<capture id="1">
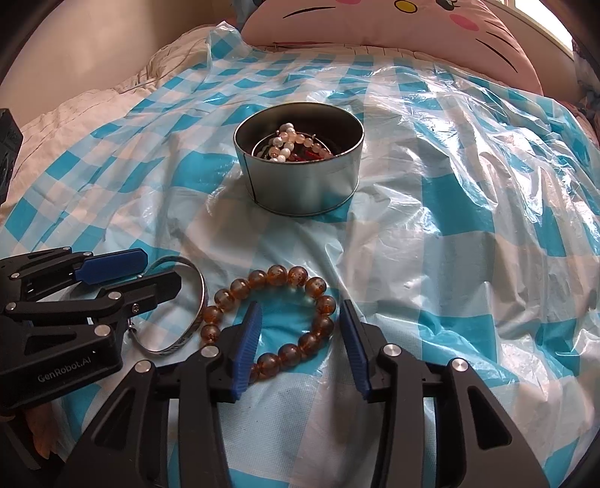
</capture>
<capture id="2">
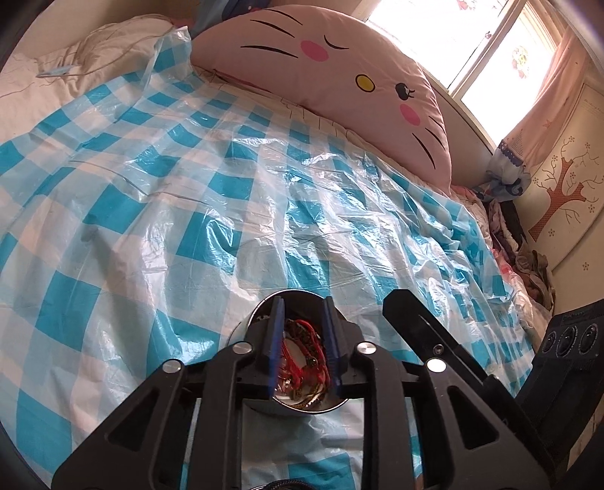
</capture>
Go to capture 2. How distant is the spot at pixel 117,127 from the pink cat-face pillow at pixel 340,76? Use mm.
647 millimetres
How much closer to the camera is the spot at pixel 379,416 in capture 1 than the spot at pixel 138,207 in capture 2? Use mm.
118 millimetres
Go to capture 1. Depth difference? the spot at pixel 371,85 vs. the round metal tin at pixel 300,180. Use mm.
165 millimetres
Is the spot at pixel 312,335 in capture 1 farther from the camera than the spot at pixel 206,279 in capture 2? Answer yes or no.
no
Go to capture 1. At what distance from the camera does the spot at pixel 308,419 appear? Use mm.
79 millimetres
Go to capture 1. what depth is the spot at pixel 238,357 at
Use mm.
76 millimetres
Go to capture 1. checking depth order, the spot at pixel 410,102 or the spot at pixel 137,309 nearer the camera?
the spot at pixel 137,309
